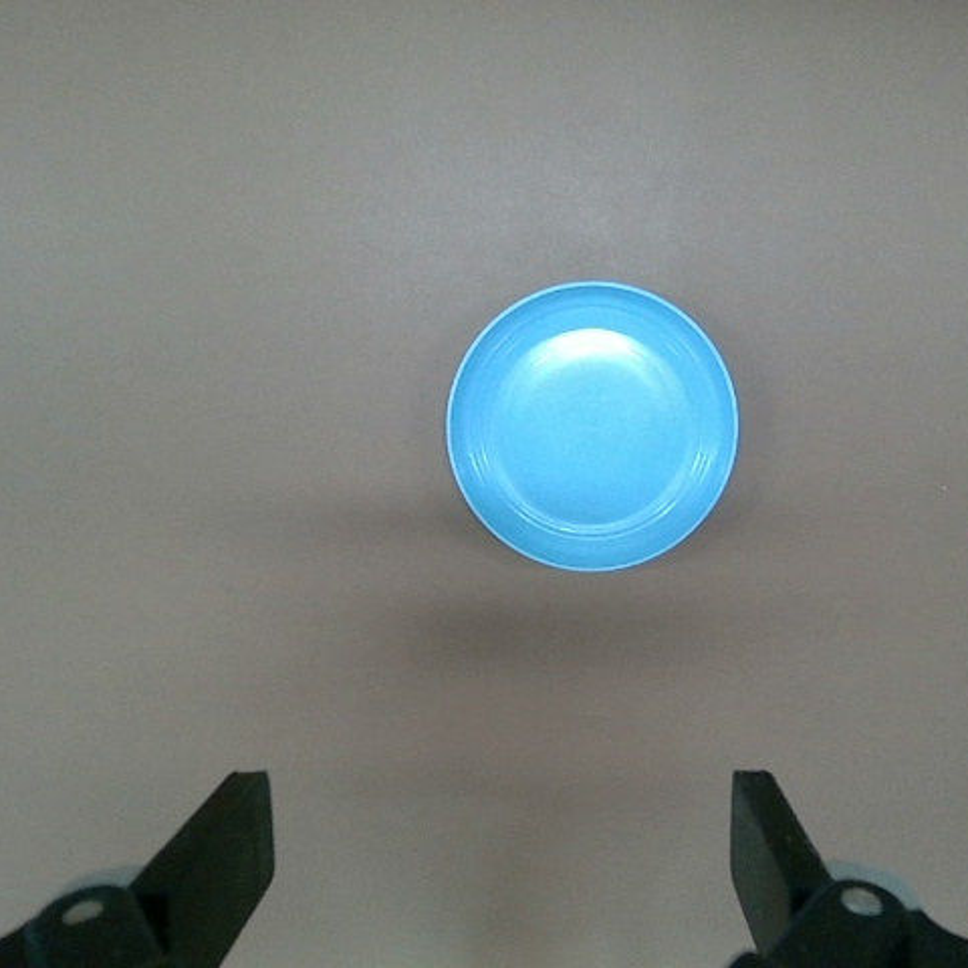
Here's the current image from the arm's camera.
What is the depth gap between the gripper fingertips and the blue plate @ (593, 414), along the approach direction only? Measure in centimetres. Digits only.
39.2

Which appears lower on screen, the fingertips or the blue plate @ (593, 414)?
the fingertips

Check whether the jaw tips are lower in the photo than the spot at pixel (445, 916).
no

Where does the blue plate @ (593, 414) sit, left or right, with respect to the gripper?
right

